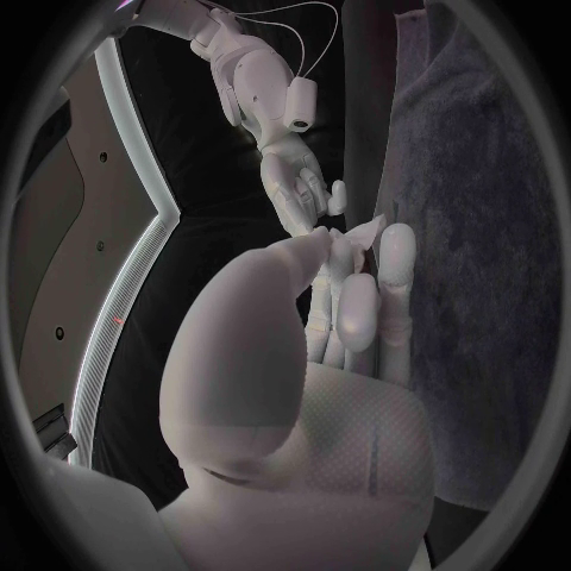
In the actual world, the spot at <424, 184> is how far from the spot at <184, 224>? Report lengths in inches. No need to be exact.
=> 67 inches
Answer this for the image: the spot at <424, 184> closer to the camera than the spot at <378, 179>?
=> yep
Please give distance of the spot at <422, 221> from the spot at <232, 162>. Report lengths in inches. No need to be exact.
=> 47 inches
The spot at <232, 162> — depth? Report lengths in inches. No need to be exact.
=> 39 inches
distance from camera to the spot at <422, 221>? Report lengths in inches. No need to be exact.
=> 5 inches
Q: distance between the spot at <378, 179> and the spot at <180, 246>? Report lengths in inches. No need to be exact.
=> 56 inches
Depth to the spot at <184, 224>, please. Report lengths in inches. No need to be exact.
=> 52 inches
